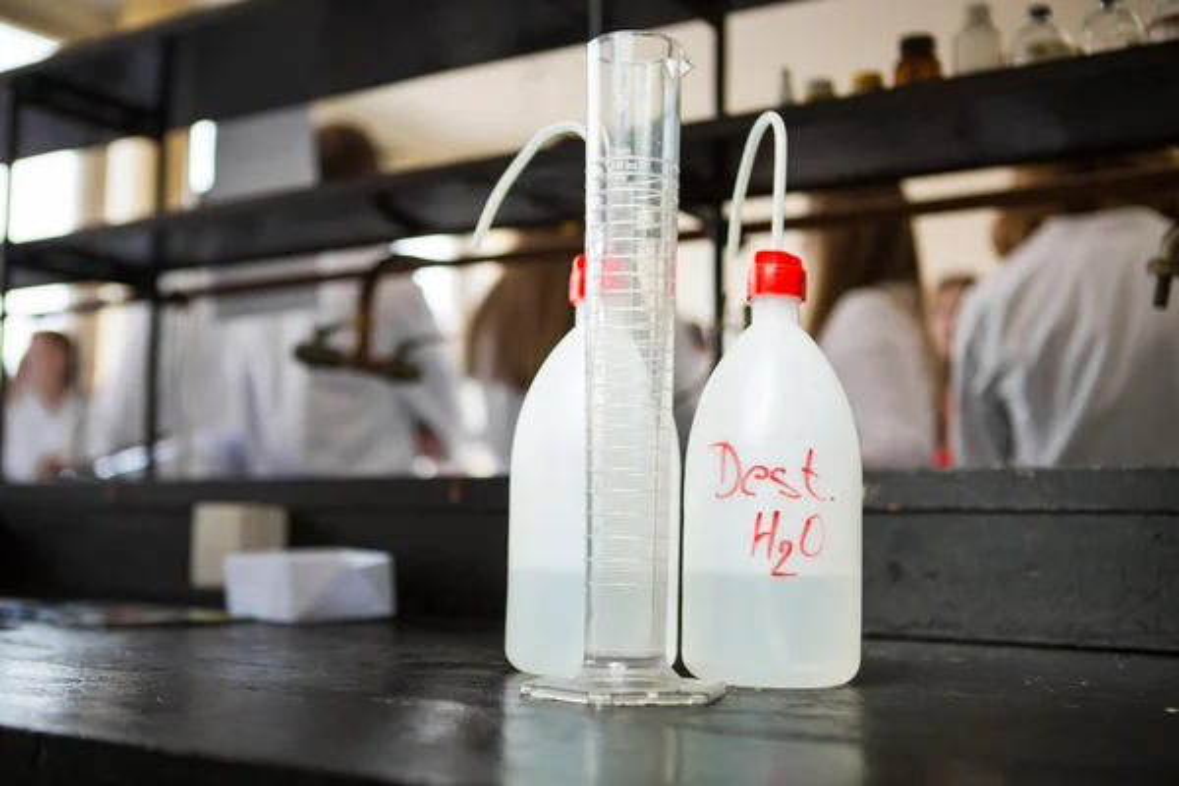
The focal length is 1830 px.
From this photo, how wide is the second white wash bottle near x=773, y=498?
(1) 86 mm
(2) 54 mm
1
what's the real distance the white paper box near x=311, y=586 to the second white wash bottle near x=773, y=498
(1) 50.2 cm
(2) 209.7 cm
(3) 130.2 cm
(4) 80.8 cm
1
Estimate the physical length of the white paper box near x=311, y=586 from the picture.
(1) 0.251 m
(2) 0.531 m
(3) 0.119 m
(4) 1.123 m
3
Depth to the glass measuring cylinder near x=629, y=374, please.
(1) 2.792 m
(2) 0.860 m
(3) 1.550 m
2
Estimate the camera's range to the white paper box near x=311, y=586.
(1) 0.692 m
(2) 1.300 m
2
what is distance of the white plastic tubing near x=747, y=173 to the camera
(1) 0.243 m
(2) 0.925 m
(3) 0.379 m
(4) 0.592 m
2
